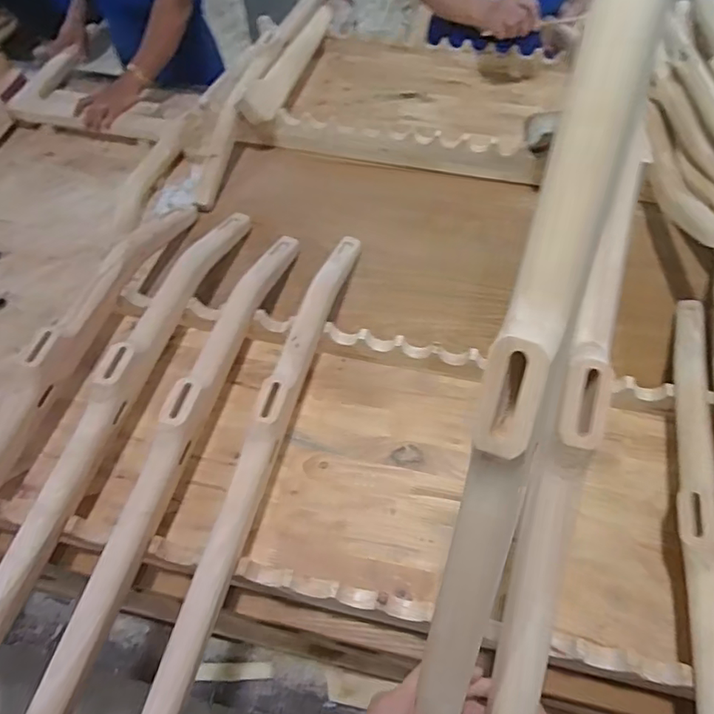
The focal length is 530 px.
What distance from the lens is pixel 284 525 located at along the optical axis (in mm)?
611

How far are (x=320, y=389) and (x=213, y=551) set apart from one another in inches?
10.49

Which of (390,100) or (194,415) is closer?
(194,415)

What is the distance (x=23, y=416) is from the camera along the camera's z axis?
63.3cm

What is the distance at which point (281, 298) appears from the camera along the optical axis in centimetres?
86.9

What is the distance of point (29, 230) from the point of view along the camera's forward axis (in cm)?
114.7

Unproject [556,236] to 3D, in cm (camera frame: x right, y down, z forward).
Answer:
(10.0, -5.9, 26.9)

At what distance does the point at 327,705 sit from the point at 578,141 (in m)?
0.686

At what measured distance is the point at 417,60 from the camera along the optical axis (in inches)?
46.21

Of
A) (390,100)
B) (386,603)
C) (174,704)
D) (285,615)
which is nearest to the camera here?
(174,704)

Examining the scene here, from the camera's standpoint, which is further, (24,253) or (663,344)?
(24,253)

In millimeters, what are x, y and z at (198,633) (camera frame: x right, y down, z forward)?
(-151, 264, 490)

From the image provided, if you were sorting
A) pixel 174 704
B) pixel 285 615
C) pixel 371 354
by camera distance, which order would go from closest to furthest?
pixel 174 704 < pixel 285 615 < pixel 371 354

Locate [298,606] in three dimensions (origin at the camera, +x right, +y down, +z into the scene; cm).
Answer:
(-6.6, 28.1, 57.5)

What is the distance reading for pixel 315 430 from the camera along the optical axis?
69.5cm

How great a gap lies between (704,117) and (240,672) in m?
1.052

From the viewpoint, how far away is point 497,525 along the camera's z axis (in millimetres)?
306

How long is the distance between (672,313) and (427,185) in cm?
47.0

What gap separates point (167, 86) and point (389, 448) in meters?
1.305

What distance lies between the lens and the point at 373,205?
3.292ft

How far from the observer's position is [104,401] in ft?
2.065

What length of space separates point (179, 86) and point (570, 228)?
154.9 centimetres

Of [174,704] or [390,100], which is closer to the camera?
[174,704]
